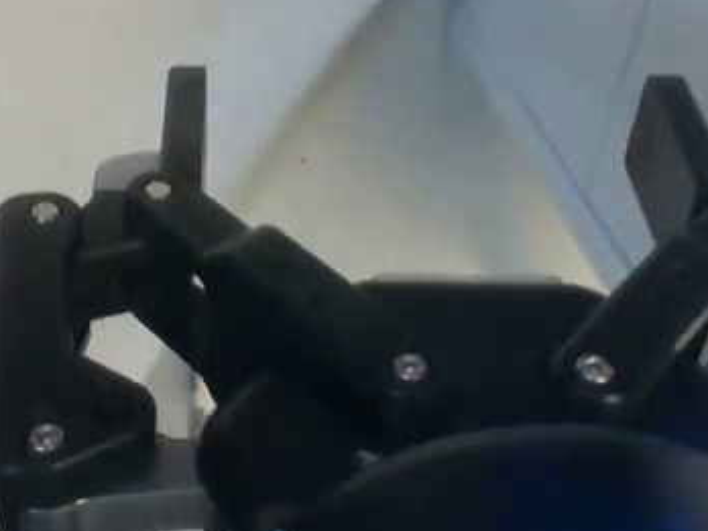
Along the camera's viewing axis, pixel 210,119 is 609 millimetres out.
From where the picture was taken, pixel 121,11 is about 573 millimetres away.
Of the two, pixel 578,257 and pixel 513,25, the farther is pixel 578,257.
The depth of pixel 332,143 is 645 millimetres.
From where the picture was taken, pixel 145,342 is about 694 millimetres away.
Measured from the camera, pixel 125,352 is 696 millimetres away.
